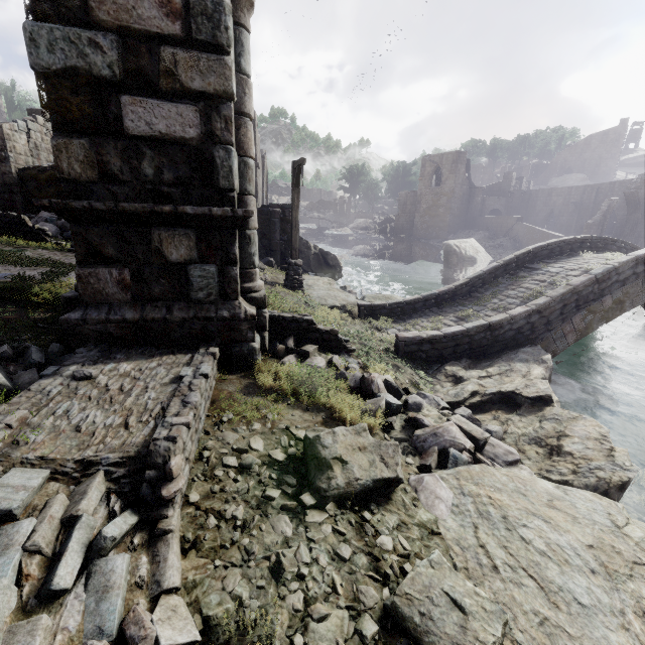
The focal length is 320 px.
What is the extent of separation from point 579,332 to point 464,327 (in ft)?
13.1

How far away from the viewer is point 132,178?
496cm

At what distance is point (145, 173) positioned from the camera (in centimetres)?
498

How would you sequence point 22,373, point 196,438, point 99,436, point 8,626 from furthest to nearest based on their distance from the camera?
point 22,373, point 196,438, point 99,436, point 8,626

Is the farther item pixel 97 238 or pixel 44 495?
pixel 97 238

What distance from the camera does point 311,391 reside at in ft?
18.2

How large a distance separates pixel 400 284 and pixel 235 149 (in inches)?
893

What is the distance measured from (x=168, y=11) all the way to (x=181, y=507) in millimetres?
6247

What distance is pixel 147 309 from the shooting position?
18.0ft

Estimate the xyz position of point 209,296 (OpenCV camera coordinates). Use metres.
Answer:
(-1.99, -0.45, 5.67)

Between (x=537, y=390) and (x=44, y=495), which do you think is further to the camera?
(x=537, y=390)

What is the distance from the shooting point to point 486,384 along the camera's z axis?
26.7 ft

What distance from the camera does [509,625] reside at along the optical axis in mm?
2783

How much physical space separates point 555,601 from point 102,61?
812 centimetres

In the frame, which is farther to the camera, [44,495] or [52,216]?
[52,216]

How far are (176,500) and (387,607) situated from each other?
2.03m

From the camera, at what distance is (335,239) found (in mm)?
53156

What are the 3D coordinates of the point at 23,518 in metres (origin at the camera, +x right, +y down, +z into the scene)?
(-2.29, 1.50, 2.47)

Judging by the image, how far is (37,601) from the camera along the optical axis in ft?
6.88

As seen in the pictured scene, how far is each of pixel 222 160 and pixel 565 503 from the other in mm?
6764

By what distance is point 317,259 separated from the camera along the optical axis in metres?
21.2

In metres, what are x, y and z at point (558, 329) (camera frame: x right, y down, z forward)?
(7.38, 0.20, 10.07)

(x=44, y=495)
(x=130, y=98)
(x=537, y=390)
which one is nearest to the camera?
(x=44, y=495)
